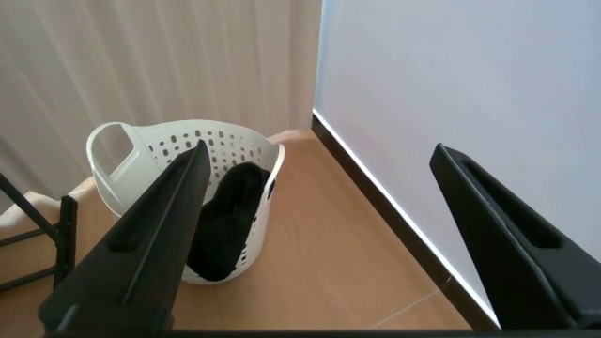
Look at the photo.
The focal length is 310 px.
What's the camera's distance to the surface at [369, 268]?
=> Its depth is about 36.5 inches.
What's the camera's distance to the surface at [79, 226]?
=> Its depth is about 39.1 inches.
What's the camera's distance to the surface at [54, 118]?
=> Its depth is about 36.3 inches.
